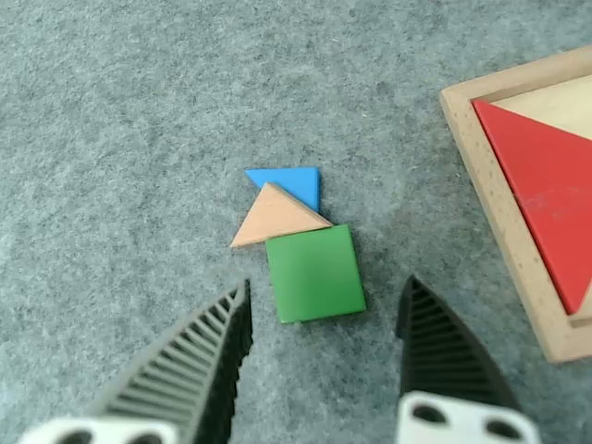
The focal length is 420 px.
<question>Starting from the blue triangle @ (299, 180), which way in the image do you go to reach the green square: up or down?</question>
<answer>down</answer>
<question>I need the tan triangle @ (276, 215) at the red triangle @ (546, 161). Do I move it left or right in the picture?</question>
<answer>right</answer>
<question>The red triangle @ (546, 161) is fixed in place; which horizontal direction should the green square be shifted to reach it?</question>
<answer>right</answer>
